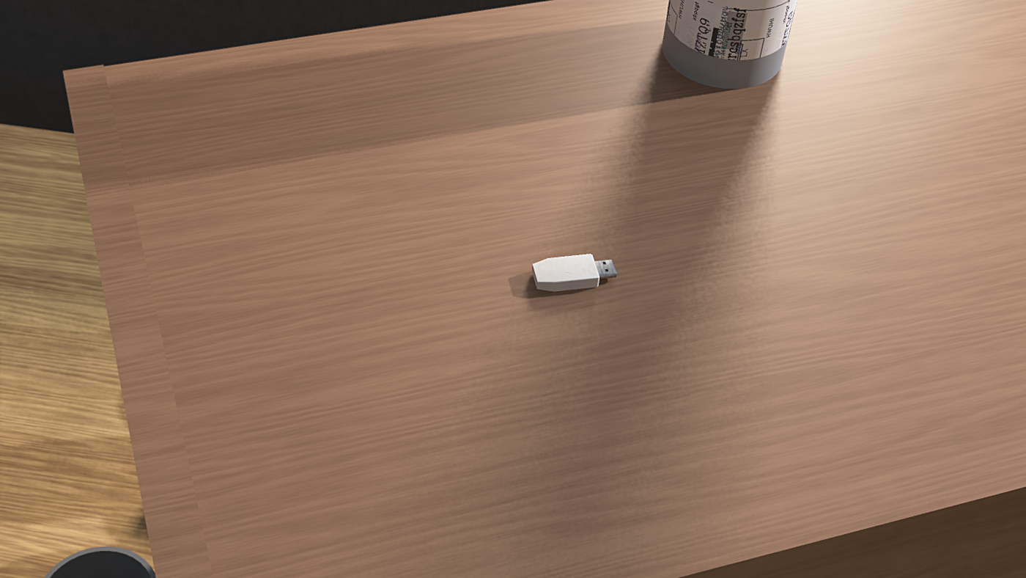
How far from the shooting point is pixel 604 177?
557mm

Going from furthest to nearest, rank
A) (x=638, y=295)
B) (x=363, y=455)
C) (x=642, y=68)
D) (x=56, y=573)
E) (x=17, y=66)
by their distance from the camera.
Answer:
(x=17, y=66), (x=56, y=573), (x=642, y=68), (x=638, y=295), (x=363, y=455)

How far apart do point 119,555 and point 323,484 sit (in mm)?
424

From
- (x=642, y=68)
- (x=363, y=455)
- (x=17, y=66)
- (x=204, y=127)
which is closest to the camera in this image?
(x=363, y=455)

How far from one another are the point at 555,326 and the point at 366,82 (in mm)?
151

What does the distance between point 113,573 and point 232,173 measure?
1.258ft

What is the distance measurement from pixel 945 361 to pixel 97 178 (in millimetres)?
316

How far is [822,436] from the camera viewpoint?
1.558ft

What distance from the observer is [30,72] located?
1.350m

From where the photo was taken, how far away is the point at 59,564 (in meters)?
0.820

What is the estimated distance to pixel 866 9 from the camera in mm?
644

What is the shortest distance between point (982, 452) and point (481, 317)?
0.570 feet

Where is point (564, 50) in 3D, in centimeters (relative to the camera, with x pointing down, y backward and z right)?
(-10.1, -61.2, 2.2)

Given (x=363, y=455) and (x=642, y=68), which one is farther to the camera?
(x=642, y=68)

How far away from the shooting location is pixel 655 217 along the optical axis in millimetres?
543

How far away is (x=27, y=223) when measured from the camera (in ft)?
3.800

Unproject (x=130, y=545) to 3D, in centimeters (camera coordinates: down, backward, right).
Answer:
(17.0, -95.6, -25.4)

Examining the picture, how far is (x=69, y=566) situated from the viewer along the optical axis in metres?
0.824

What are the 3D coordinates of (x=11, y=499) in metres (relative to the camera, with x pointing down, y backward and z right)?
(0.143, -0.976, -0.340)

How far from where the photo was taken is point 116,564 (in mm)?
835

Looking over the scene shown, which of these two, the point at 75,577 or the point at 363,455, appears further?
the point at 75,577

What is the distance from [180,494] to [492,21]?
0.270 m

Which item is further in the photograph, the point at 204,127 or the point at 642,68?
the point at 642,68
